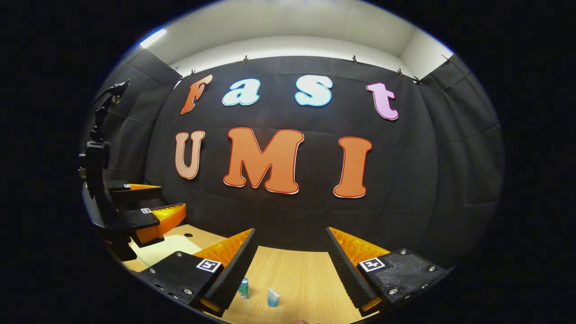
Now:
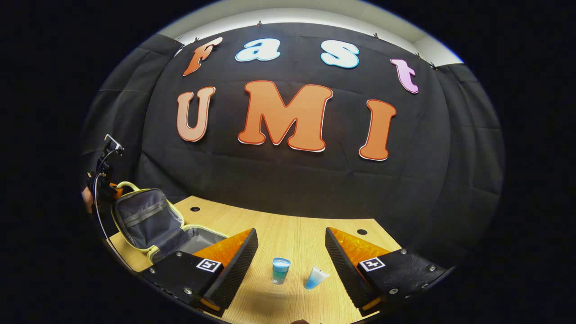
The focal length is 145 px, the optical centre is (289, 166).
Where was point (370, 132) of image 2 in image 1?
[344, 172]
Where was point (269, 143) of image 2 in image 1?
[249, 186]
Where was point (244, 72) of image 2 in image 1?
[229, 117]
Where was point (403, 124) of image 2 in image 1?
[382, 156]
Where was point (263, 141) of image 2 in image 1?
[244, 184]
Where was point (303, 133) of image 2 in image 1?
[278, 177]
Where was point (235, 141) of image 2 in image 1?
[221, 182]
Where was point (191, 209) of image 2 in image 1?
[184, 234]
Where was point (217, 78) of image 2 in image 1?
[207, 121]
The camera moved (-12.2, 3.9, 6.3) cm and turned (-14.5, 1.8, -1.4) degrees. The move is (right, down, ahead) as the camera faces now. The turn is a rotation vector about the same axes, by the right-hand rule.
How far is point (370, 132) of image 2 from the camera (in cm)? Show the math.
Same point in image 1: (344, 172)
Lens distortion: too large to triangulate
Depth by eye ≈ 53.1 cm
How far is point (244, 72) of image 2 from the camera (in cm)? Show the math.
Same point in image 1: (229, 117)
Lens distortion: too large to triangulate
Depth by eye ≈ 52.1 cm
